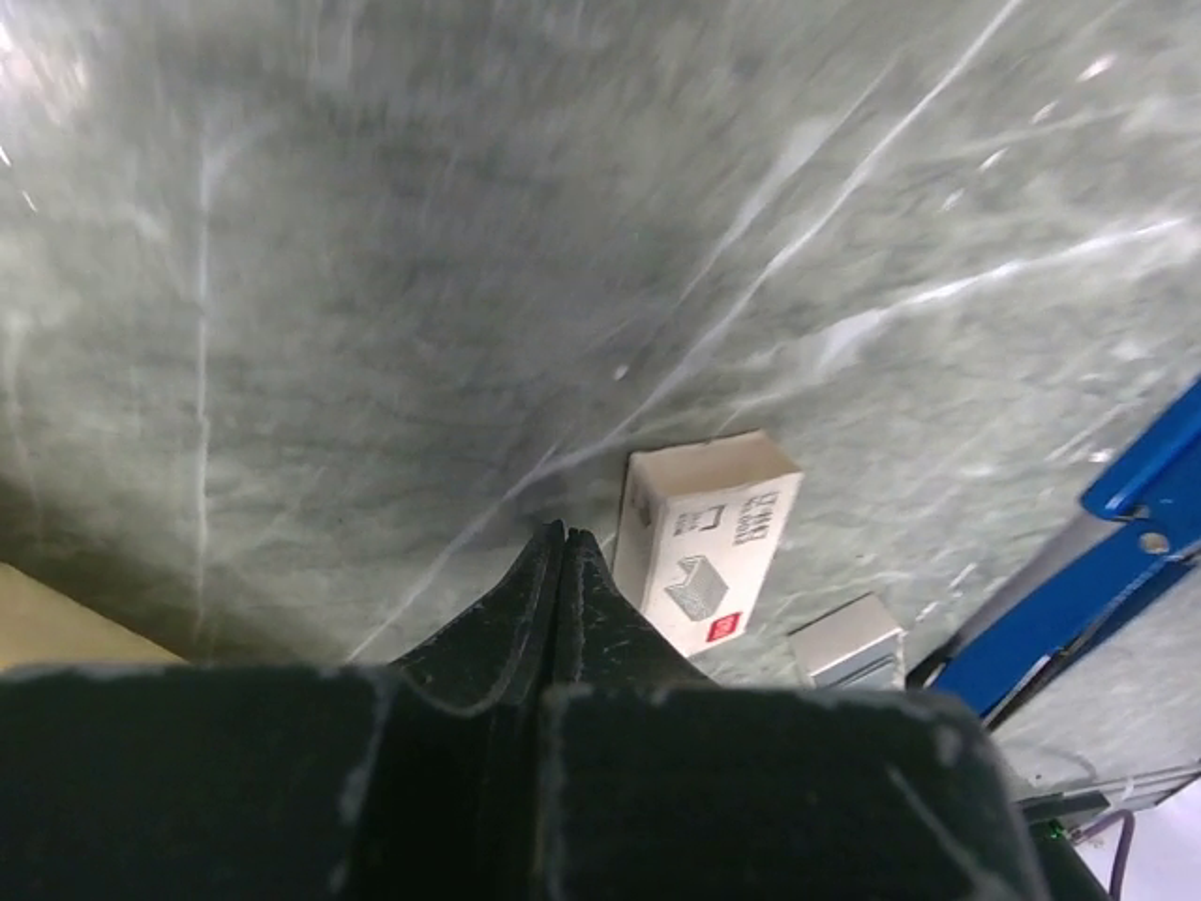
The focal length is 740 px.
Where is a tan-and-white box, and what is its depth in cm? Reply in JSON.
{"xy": [706, 505], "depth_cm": 14.1}
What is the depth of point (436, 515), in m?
0.14
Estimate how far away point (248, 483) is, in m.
0.12
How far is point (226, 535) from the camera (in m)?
0.13
